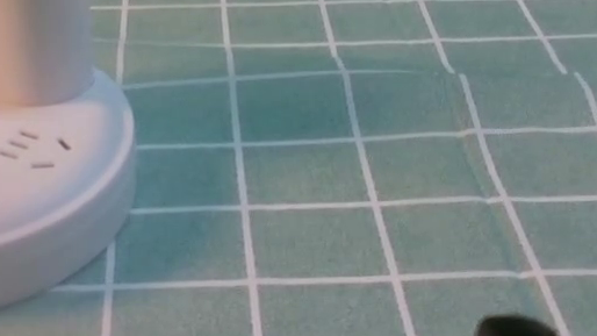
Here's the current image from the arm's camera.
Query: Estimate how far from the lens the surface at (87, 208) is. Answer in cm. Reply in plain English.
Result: Depth: 34.4 cm.
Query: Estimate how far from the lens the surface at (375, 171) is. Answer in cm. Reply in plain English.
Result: Depth: 39.8 cm.
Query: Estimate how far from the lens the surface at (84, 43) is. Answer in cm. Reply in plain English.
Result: Depth: 37.3 cm.
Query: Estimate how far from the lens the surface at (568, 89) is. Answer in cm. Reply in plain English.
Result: Depth: 44.3 cm.
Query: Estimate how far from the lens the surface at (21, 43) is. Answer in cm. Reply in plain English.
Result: Depth: 36.0 cm.
